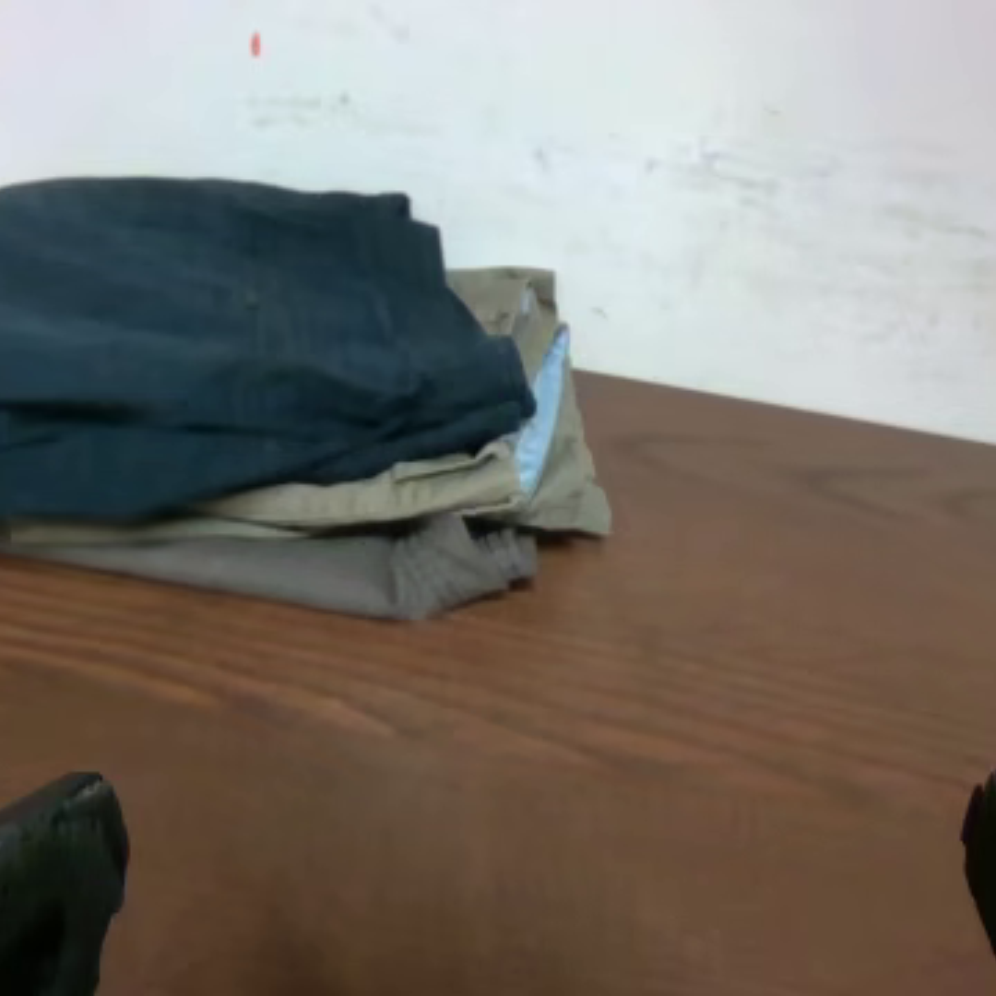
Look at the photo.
For the fingers to line up with the khaki-tan garment @ (x=466, y=482), the hand should shift 3.4 centimeters left.
The distance separating the navy cloth @ (x=200, y=341) from the fingertips is 33.6 centimeters.
Along the tool axis, the khaki-tan garment @ (x=466, y=482) sits beyond the tool tip by 26.5 centimeters.
